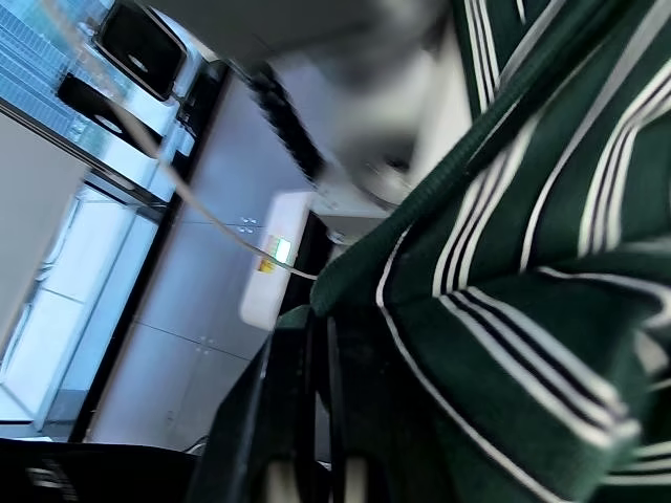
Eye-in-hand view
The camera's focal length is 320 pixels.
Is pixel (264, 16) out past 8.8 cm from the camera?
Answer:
Yes
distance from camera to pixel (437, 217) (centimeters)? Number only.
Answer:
9
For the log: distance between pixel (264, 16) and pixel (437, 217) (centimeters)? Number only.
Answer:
14
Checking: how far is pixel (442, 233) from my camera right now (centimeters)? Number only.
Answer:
9
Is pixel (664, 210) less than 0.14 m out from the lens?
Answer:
Yes
